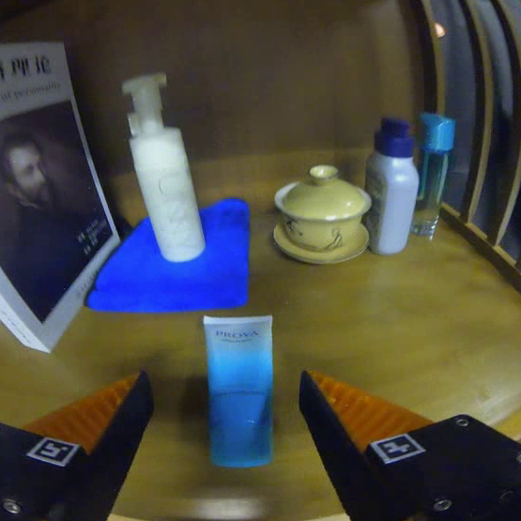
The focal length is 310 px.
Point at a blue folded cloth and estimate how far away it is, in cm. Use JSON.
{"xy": [176, 270], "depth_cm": 24.8}
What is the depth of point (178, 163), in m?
0.220
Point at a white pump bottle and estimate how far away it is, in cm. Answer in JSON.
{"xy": [166, 181], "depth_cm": 22.4}
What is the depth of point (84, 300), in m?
0.257
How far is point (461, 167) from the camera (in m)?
0.251
